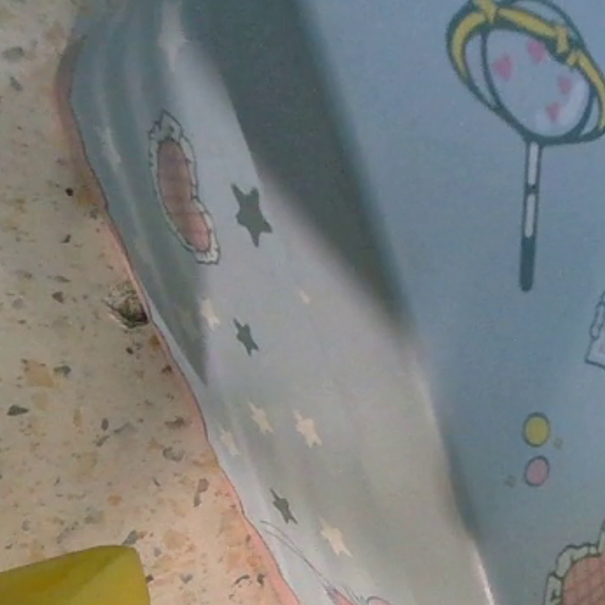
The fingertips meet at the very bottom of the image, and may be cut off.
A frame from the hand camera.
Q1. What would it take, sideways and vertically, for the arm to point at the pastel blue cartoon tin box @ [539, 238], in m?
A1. It needs 0.011 meters to the right and 0.052 meters up.

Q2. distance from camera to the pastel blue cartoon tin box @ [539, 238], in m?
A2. I'd estimate 0.062 meters.

